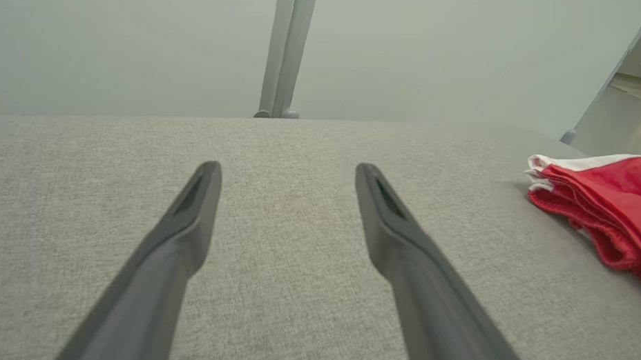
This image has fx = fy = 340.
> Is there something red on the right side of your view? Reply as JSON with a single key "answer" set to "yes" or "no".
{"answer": "yes"}
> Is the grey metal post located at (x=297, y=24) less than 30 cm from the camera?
No.
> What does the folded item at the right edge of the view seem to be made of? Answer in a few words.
Fabric
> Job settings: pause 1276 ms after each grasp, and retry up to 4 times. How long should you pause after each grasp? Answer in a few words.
1276 ms
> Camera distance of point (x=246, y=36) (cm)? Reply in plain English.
I'd say 58.9 cm.
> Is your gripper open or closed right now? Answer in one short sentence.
The gripper is open.
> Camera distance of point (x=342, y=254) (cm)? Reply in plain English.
That's 22.6 cm.
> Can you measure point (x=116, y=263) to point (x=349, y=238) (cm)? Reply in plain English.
Around 14.6 cm.
